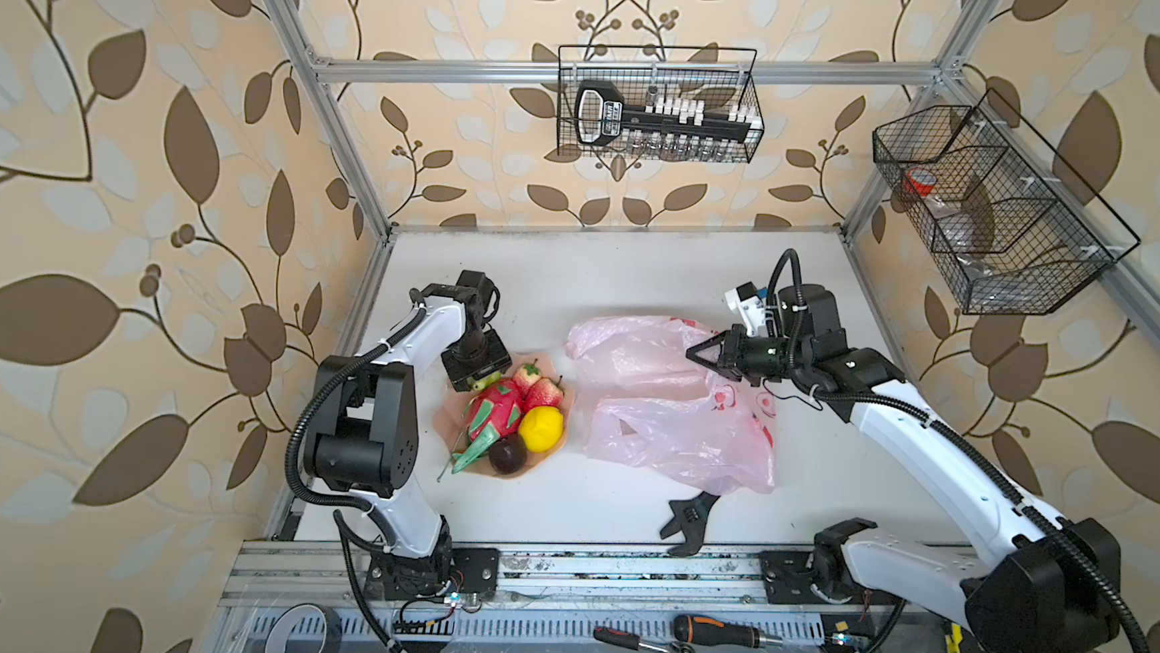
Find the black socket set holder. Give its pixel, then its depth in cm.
(603, 117), 85.6 cm
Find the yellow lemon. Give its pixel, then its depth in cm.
(541, 429), 82.6 cm
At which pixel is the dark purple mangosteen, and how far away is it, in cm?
(507, 454), 78.4 cm
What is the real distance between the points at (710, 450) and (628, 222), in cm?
62.8
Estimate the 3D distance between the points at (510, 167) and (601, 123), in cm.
32.0
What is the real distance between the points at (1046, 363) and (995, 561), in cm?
47.4
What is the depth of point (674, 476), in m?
0.809
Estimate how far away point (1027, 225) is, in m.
0.723
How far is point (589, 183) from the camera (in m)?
1.163
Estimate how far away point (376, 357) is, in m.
0.519
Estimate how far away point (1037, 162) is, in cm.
74.4
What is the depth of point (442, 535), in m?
0.678
